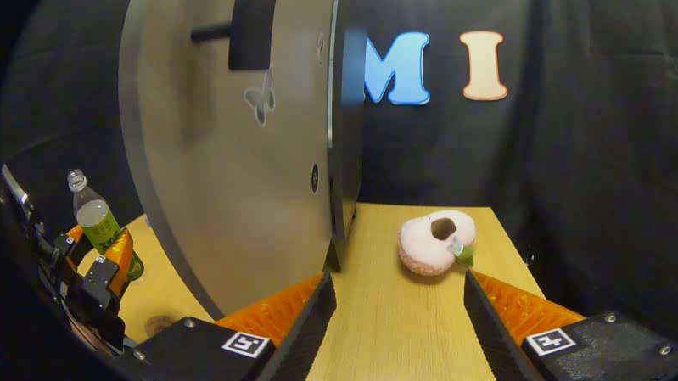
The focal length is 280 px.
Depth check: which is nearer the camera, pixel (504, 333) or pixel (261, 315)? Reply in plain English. Going with pixel (504, 333).
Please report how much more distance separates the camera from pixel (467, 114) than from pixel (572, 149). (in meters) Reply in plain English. Pixel (467, 114) is 0.205 m farther back.
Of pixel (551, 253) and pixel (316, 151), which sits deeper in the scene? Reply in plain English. I think pixel (551, 253).
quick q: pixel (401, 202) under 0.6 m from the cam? No
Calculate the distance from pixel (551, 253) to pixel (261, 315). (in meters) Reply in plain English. Estimated: 0.919 m.
